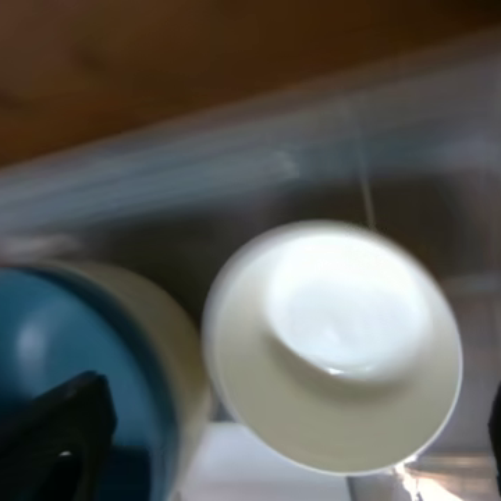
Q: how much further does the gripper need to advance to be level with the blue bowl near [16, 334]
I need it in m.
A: About 0.165 metres, forward only.
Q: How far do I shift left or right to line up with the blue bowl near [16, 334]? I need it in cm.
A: I'd say 18.0 centimetres left.
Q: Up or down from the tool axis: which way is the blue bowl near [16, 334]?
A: It's down in the gripper's frame.
